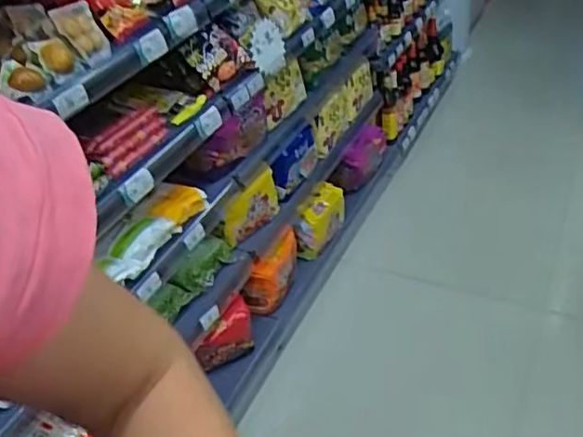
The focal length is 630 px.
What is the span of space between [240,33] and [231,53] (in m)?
0.06

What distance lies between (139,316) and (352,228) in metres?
1.48

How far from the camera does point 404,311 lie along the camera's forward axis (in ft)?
6.01

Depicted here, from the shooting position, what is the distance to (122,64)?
102.2 centimetres

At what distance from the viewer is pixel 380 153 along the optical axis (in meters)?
1.85

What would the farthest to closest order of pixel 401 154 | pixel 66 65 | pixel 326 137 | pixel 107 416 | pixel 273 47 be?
pixel 401 154 > pixel 326 137 > pixel 273 47 > pixel 66 65 > pixel 107 416

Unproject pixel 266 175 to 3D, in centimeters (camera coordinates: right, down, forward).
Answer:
(-5.8, -10.1, 147.3)

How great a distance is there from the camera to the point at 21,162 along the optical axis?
266 mm

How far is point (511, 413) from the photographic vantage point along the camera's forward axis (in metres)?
1.71

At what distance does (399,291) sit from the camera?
5.994 feet

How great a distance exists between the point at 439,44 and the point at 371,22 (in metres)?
0.51

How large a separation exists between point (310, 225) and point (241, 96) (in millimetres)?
513

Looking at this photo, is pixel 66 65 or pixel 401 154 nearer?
pixel 66 65

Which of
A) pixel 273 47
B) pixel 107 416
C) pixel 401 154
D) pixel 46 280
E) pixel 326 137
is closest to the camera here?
pixel 46 280

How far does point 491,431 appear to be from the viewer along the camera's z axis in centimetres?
172.4

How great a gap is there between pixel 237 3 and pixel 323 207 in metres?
0.62

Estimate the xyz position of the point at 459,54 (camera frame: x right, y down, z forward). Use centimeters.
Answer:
(62.4, -60.9, 230.1)

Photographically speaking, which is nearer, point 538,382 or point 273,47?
point 273,47

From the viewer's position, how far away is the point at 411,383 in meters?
1.81

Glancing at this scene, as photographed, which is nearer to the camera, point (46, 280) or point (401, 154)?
point (46, 280)

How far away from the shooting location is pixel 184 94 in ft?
3.96

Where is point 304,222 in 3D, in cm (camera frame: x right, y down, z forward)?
(3.5, 1.1, 167.1)
